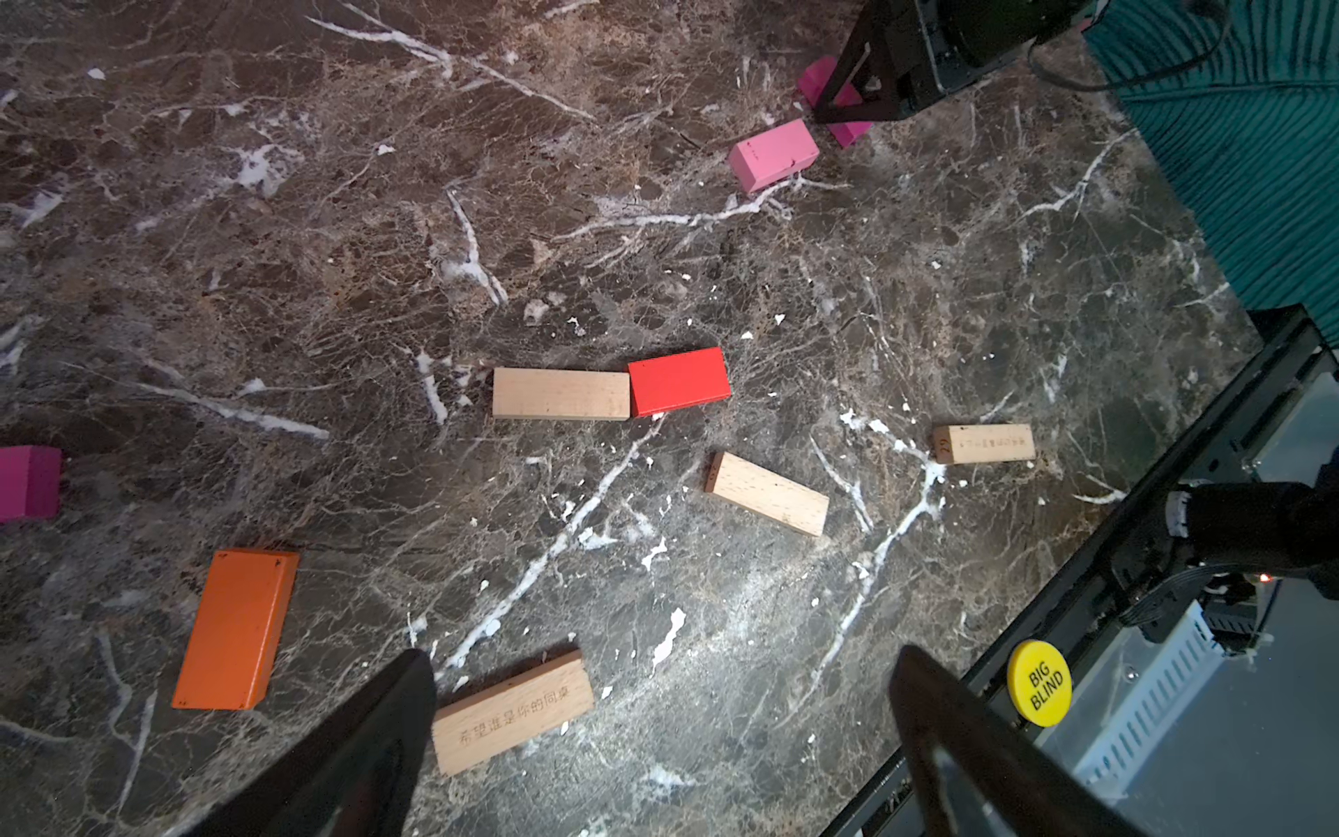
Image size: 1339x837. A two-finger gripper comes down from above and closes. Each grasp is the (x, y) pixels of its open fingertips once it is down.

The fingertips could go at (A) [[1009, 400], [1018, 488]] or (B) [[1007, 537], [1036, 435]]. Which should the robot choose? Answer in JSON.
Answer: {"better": "A", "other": "slips"}

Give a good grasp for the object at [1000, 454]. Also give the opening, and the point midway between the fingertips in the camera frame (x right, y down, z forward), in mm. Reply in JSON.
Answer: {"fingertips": [[974, 412], [985, 477]], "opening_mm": 45, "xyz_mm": [238, 26, 345]}

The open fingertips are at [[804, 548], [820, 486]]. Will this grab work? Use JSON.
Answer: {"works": true}

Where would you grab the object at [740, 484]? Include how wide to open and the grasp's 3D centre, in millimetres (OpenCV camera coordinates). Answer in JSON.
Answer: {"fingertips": [[752, 534], [773, 458]], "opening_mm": 47, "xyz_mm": [66, 52, 294]}

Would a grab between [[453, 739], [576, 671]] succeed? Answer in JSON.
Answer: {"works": false, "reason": "too_narrow"}

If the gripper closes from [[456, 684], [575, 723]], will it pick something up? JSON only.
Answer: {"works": false, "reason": "slips"}

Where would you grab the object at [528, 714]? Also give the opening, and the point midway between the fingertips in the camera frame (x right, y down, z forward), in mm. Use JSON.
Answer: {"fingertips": [[504, 654], [529, 756]], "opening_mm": 48, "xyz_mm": [-72, 142, 239]}

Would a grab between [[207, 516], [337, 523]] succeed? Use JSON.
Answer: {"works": false, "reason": "misses"}

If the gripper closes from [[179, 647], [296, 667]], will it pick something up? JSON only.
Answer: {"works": true}

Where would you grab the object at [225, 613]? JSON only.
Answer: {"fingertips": [[181, 617], [310, 625]]}

